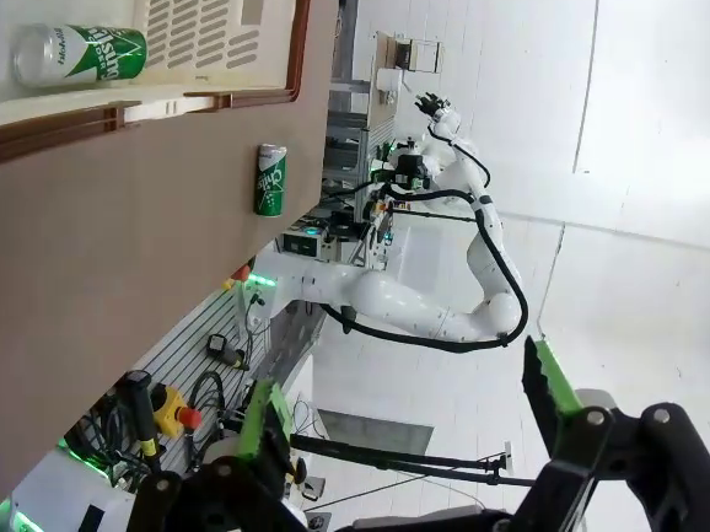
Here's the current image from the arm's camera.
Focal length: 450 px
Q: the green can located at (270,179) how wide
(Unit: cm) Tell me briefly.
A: The green can located at (270,179) is roughly 5.6 centimeters across.
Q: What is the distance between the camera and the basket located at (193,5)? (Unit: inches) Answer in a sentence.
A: From the viewpoint of this photo, the basket located at (193,5) is 14.7 inches away.
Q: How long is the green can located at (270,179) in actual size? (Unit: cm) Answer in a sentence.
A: In real life, the green can located at (270,179) is about 13.2 centimeters long.
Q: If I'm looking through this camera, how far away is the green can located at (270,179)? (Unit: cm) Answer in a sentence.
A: Relative to the camera, the green can located at (270,179) sits at a depth of 80.1 centimeters.
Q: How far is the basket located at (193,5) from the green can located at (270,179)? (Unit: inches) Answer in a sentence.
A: The basket located at (193,5) and the green can located at (270,179) sit about 17.5 inches from each other.
